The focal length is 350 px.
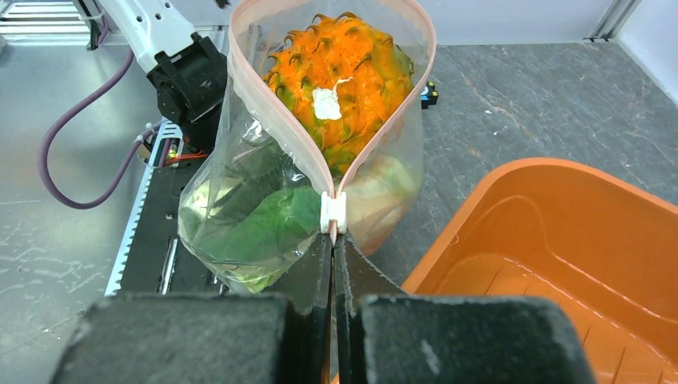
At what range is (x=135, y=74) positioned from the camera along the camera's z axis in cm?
59.2

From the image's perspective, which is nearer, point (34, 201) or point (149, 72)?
point (149, 72)

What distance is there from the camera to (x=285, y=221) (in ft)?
0.559

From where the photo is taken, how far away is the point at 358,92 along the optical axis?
21.2cm

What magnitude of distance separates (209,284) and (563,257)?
0.367 meters

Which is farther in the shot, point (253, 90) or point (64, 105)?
point (64, 105)

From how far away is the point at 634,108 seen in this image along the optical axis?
1.839ft

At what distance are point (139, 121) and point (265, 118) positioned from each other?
47.1cm

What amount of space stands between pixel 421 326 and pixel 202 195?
0.734ft

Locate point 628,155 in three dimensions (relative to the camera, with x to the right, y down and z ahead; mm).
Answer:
(428, -55, 503)

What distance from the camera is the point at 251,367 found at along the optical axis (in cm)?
3.0

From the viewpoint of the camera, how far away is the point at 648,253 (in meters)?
0.276

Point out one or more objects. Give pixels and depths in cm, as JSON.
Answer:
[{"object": "pinkish zipper", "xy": [291, 118], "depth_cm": 14.2}, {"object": "orange pineapple", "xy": [340, 88], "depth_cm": 20.8}, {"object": "white slider", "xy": [333, 212], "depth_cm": 12.6}]

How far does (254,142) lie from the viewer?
0.643ft

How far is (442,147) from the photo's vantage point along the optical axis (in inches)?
19.91

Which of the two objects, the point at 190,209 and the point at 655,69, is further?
the point at 655,69

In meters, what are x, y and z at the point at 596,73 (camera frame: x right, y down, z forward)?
(0.466, -0.216, 0.615)

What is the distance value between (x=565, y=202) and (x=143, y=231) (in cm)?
44.7
